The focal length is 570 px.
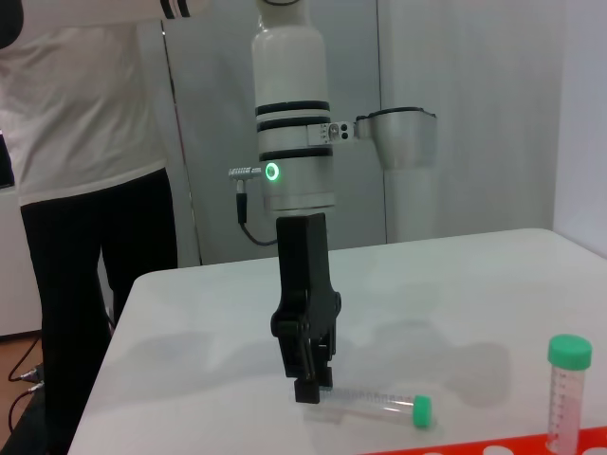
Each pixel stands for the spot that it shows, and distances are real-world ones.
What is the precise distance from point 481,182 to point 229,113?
99.9 cm

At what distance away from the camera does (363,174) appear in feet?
6.413

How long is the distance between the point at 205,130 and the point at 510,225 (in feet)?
3.844

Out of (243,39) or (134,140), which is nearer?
(134,140)

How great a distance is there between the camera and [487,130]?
3.779ft

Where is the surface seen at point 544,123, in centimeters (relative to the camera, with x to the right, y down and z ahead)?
(38.9, -17.5, 96.0)

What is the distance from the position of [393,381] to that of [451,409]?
0.059 meters

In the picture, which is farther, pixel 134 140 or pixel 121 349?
pixel 134 140

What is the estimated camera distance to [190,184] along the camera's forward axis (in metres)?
2.023

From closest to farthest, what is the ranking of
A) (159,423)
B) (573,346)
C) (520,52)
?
(573,346) → (159,423) → (520,52)

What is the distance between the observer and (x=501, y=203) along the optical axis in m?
1.145

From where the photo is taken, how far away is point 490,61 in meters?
1.104

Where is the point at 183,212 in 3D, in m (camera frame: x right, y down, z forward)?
(-0.454, -0.058, 2.065)

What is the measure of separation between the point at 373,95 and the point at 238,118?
1.493 feet

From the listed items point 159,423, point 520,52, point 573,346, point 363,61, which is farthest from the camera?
point 363,61

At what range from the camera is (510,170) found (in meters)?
1.088

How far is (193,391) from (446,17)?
1.058 metres

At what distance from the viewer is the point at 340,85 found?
1.858 m

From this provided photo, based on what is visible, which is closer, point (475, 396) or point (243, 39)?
point (475, 396)

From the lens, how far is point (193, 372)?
53.8 cm

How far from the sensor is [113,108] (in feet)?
3.382

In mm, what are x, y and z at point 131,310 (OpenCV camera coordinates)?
(-208, 95, 674)

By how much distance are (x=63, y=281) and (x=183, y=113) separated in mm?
976
